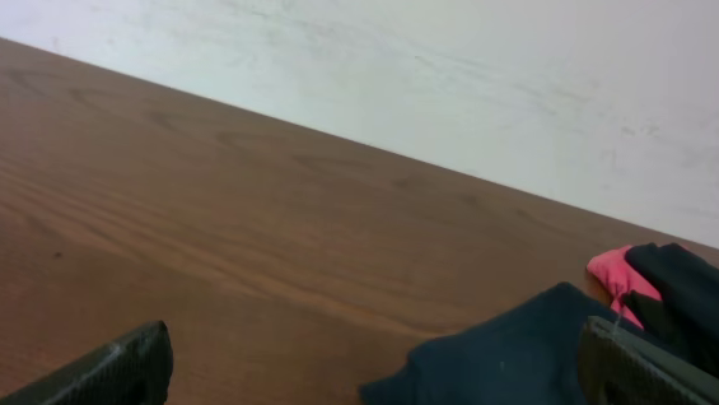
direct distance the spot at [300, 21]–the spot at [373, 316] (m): 0.41
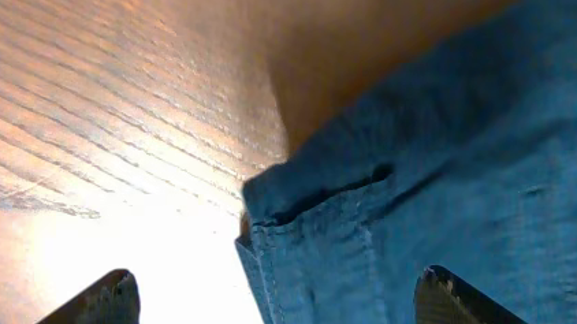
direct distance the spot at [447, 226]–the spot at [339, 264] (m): 0.05
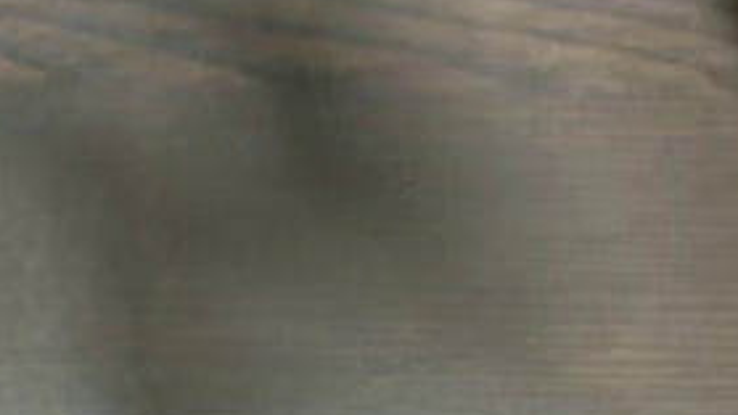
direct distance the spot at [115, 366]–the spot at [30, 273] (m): 0.04
